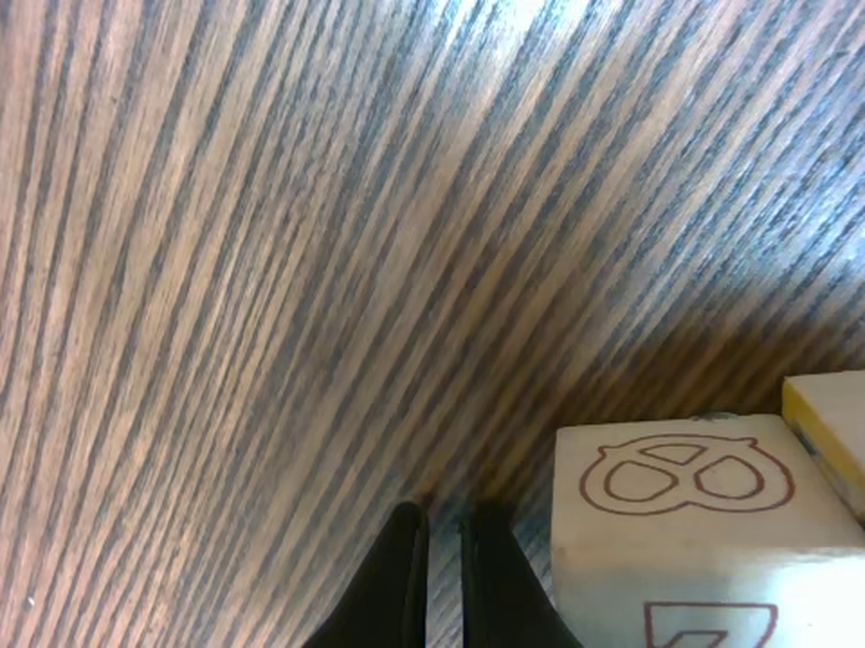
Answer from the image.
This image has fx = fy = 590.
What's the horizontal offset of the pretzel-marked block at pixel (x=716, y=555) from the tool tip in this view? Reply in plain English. Centering the tool tip on the pretzel-marked block at pixel (x=716, y=555) calls for a sideways translation of 2.8 cm to the right.
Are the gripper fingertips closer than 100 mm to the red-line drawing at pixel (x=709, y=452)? Yep
